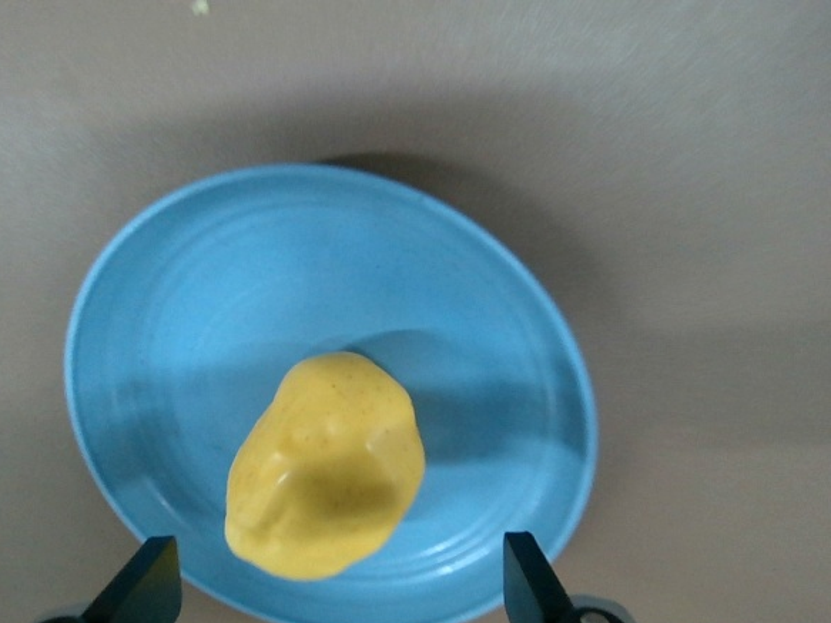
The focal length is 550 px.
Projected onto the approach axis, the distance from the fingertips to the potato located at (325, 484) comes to 1 in.
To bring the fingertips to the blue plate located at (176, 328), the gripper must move 3 in left, 2 in up and 2 in forward.
